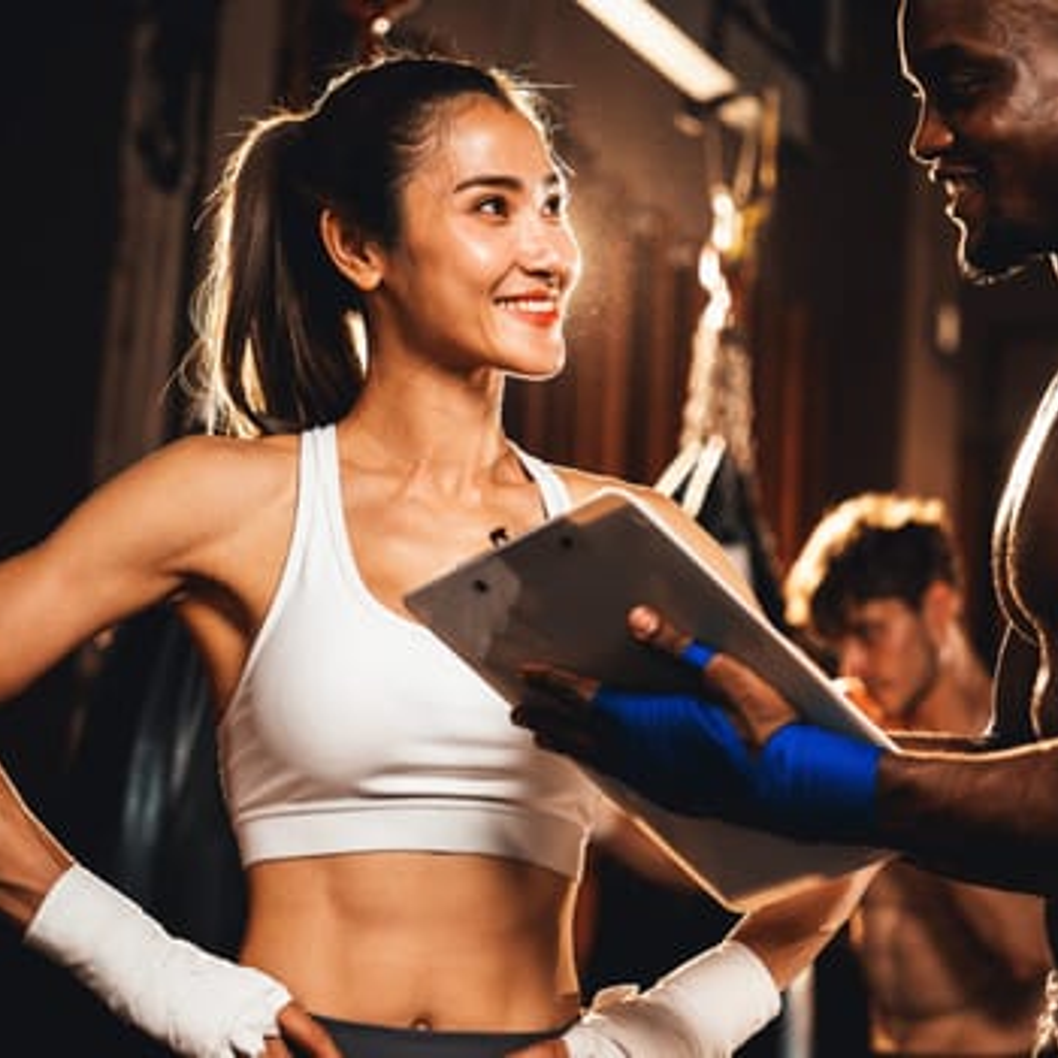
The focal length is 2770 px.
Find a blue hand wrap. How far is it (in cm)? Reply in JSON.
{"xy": [733, 775], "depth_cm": 168.7}
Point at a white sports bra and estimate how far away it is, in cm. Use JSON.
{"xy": [382, 717], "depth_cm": 192.5}
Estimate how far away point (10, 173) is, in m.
2.779
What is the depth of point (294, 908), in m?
1.926
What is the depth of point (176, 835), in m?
2.344
